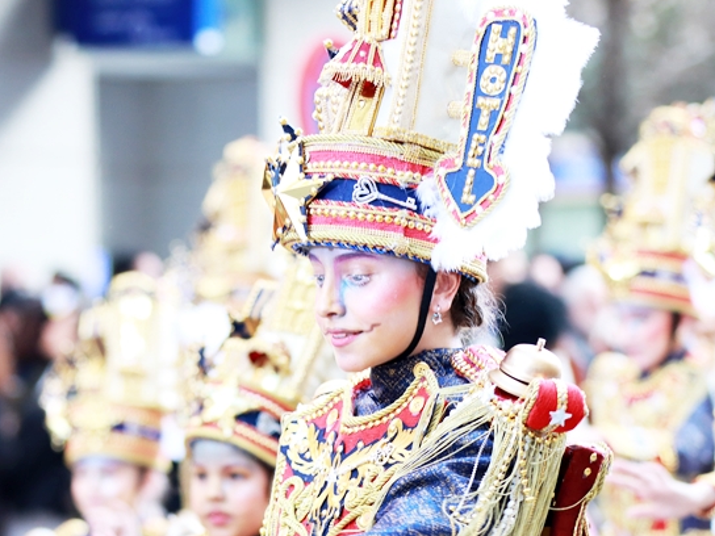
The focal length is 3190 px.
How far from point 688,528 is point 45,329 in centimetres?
474

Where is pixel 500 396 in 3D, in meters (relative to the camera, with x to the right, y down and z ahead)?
(0.27, 0.24, 5.97)

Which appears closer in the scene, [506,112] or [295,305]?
[506,112]

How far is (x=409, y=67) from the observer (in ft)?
20.8

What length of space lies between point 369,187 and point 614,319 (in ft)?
28.6

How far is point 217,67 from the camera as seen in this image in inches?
1116

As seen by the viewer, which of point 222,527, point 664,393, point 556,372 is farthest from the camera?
point 664,393

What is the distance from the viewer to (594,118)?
115ft

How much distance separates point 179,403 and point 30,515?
426 cm

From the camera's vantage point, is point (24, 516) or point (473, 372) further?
point (24, 516)

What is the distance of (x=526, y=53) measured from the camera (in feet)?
19.8

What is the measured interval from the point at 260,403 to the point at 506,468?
290 centimetres

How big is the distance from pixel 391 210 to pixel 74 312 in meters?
11.2

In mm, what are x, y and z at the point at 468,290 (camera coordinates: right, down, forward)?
(229, 47, 6589)

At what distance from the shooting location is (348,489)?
6.25 m

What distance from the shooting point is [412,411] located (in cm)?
626

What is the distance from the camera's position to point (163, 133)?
30384 mm

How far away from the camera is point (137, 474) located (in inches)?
449

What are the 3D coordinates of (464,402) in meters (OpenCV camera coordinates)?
(0.21, 0.26, 6.11)

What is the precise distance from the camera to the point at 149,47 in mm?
24367

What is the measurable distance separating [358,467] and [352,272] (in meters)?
0.39

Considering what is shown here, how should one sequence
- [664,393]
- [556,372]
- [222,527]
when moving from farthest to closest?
[664,393], [222,527], [556,372]

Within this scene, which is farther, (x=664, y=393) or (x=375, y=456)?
(x=664, y=393)
